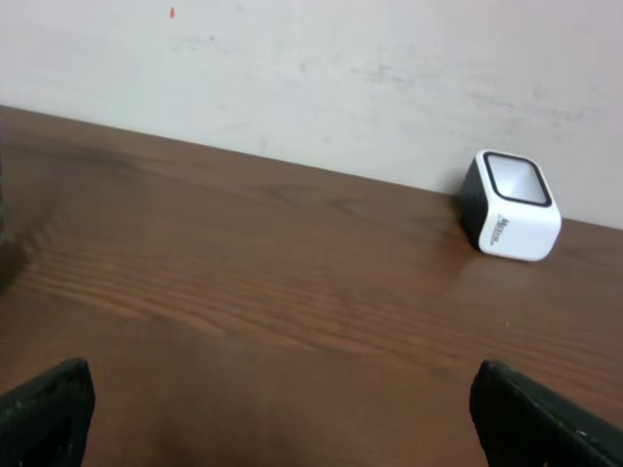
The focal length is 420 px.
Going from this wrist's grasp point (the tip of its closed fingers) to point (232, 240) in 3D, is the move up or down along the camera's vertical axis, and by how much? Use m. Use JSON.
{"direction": "up", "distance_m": 0.027}

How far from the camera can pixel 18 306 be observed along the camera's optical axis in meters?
0.287

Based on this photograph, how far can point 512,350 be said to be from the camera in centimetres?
37.3

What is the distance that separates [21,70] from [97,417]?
0.525 m

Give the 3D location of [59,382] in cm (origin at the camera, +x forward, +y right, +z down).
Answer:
(7.9, -5.0, 2.9)

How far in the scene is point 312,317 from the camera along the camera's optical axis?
1.148ft

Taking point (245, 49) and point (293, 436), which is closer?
point (293, 436)

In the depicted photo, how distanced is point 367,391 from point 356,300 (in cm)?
9.5

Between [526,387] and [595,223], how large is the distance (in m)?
0.678

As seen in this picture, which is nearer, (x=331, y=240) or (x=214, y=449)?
(x=214, y=449)

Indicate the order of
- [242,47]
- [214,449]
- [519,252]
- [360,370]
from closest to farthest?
1. [214,449]
2. [360,370]
3. [519,252]
4. [242,47]

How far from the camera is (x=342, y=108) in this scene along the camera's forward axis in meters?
0.563

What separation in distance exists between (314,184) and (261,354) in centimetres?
29.8

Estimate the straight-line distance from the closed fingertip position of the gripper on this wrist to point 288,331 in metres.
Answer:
0.240

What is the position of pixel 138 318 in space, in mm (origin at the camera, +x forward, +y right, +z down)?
(305, -129, 63)

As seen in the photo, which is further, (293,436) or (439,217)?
(439,217)

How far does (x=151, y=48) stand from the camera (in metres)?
0.527

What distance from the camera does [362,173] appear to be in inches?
23.94

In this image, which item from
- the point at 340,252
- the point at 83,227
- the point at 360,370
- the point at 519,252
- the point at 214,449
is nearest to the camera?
the point at 214,449

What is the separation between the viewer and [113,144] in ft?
1.744

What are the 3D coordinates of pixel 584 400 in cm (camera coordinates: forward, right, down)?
(34.3, 21.3, 13.0)

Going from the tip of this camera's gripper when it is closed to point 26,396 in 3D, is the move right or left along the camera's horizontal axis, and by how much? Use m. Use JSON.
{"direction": "left", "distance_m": 0.042}

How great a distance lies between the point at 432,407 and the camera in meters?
0.302

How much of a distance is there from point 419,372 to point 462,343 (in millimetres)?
61

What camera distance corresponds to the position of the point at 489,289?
442mm

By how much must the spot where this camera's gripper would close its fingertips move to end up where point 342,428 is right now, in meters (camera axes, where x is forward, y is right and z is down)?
(0.176, 0.027, 0.091)

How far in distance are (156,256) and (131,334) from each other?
9.3 cm
